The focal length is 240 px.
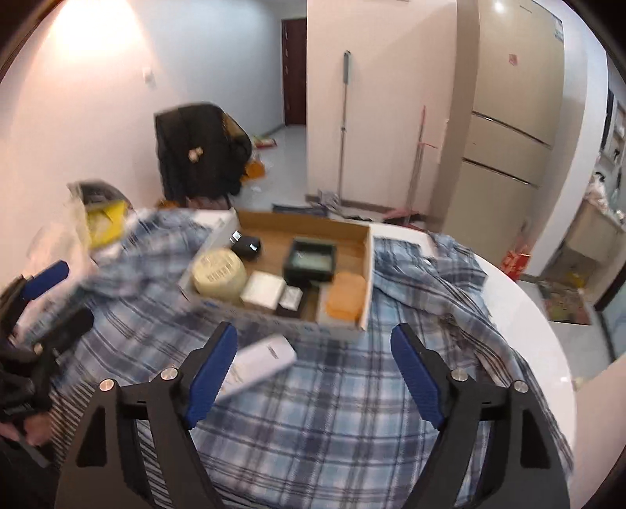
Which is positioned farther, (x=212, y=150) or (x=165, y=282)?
(x=212, y=150)

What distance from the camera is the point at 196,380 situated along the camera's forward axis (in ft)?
0.224

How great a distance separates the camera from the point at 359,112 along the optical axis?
4.295ft

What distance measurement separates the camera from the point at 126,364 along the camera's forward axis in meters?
0.226

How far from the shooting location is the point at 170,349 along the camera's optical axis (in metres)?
0.255

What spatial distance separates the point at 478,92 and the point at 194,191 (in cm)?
169.9

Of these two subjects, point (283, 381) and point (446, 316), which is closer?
point (283, 381)

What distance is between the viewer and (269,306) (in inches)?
11.26

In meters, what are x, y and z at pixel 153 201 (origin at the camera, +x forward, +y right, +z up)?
(1.684, -1.355, 0.515)

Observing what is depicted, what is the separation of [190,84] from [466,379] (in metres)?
2.607

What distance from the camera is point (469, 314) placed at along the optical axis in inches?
9.50

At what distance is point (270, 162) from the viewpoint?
256.2cm

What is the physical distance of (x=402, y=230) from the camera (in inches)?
17.46

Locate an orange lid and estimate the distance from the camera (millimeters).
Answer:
(345, 295), 276 millimeters

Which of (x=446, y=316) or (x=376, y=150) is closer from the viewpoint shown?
(x=446, y=316)

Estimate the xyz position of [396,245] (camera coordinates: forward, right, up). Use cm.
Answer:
(39.6, 14.5, 2.7)

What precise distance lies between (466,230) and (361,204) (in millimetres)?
820

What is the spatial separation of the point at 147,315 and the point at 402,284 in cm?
37.5

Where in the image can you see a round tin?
(218, 271)

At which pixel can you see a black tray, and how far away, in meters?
(311, 260), 0.329 meters
